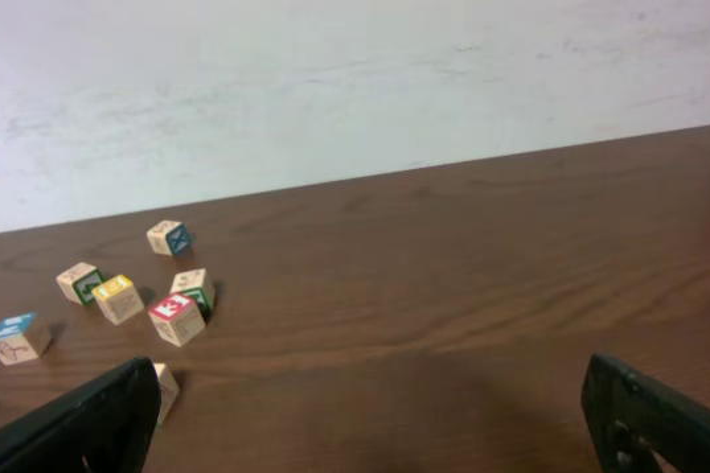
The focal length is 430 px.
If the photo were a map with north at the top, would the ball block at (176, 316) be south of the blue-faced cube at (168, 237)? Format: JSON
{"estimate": "yes"}
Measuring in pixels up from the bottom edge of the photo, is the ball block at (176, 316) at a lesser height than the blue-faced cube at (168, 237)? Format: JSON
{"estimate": "yes"}
